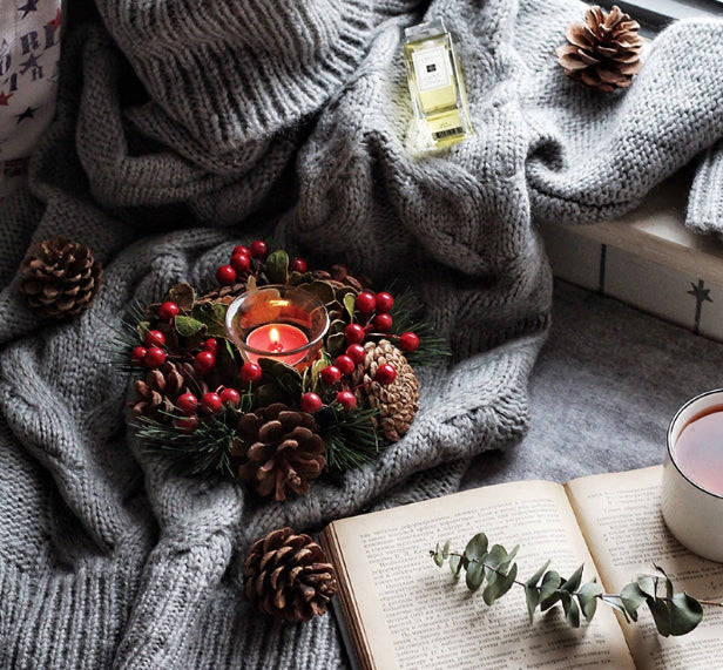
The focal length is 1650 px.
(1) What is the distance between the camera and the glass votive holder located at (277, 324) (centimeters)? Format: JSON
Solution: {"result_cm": 108.7}
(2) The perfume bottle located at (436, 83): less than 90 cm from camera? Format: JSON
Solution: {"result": false}
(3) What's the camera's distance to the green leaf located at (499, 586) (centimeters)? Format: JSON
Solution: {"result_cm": 99.3}
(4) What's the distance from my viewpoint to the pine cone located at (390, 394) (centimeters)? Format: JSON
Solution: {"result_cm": 105.9}
